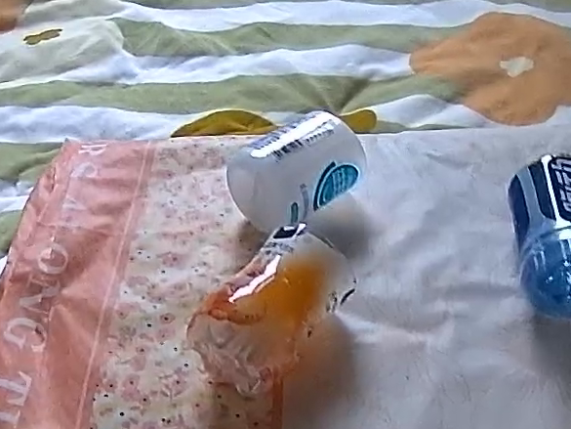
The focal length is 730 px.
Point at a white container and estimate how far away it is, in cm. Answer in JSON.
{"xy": [295, 183], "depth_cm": 44.3}
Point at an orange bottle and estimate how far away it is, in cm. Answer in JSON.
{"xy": [273, 308], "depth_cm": 36.5}
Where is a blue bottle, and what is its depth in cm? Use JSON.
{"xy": [566, 235], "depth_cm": 40.1}
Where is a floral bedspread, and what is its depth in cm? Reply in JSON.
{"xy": [185, 25], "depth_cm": 102.3}
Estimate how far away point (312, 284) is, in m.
0.383
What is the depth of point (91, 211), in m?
0.481
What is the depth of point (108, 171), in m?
0.512
